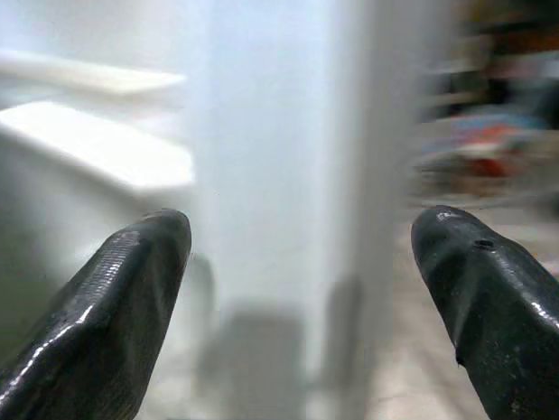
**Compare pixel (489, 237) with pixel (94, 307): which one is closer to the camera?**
Pixel (94, 307)

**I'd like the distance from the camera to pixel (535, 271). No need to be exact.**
3 inches

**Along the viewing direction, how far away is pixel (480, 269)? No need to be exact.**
3 inches

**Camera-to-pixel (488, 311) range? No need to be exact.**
3 inches

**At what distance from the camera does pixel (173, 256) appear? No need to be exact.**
3 inches

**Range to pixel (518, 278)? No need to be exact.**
3 inches

